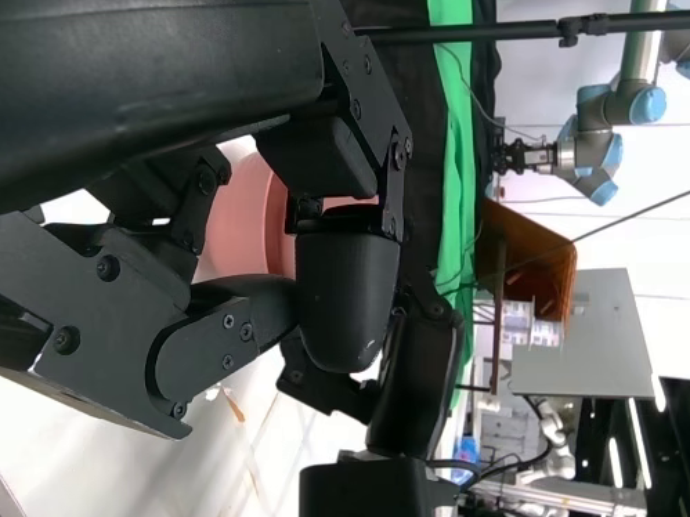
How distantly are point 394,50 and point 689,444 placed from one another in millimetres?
4922

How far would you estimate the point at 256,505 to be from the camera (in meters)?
0.462

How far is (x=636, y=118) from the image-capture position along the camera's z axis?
117.7 cm

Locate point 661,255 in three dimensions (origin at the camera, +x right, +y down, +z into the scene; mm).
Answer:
(1262, -14, 2197)

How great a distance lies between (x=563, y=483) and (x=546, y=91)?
5.776 feet

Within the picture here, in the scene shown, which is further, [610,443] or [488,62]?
[610,443]

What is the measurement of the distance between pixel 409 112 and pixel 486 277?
0.441 m

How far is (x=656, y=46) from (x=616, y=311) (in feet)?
2.515

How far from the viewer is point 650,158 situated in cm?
202.7

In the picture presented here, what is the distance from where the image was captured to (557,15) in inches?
67.88

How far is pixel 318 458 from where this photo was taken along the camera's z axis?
615 millimetres

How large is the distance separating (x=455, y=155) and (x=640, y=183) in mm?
1444

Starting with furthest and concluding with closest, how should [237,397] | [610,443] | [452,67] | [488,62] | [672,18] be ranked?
[610,443] > [488,62] > [452,67] > [672,18] > [237,397]

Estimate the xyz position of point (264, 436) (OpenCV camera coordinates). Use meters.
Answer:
(-0.069, 0.152, 0.473)

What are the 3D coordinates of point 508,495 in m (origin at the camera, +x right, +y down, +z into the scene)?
(0.762, 1.108, 2.598)

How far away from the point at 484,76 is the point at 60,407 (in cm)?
115.8

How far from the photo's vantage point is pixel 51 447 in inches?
9.63

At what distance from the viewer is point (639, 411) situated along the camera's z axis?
4.773 metres

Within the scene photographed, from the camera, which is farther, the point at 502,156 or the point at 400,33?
the point at 502,156

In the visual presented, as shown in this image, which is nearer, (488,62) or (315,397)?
(315,397)

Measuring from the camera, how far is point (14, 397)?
0.734ft

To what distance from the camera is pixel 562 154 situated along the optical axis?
1344 millimetres

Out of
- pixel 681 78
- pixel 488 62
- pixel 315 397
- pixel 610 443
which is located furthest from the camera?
pixel 610 443
